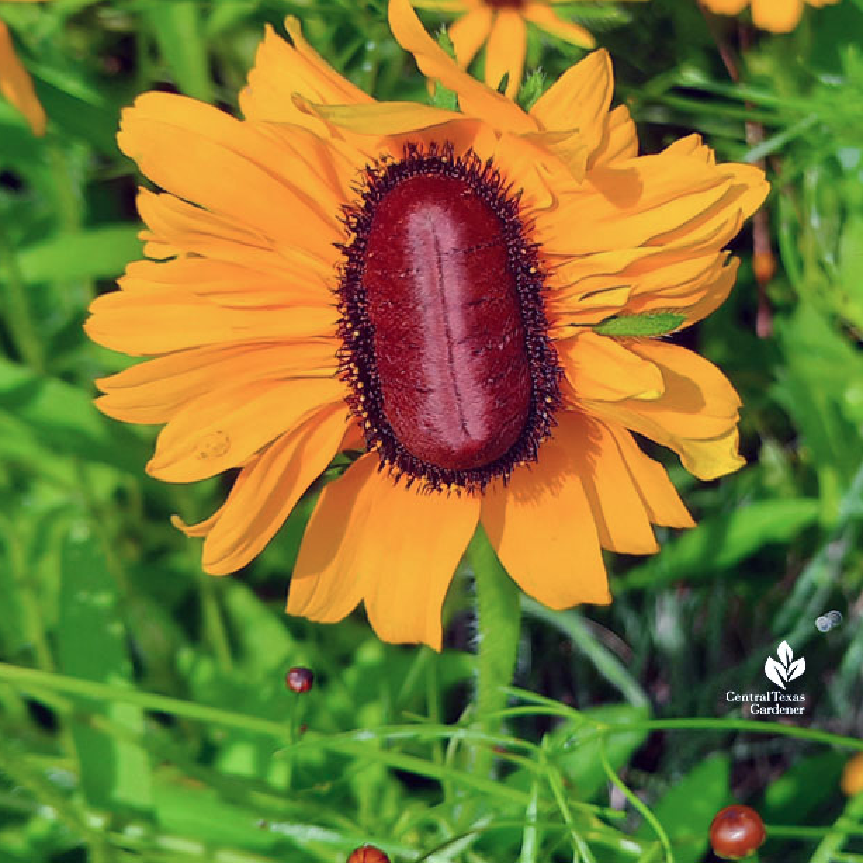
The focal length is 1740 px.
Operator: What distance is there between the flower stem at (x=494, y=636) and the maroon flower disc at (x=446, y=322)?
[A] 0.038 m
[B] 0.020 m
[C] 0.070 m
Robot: A
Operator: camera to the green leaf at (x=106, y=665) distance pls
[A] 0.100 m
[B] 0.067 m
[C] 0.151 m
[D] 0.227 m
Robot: D
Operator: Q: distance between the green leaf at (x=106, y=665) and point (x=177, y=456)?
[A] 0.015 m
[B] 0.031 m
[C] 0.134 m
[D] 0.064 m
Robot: D
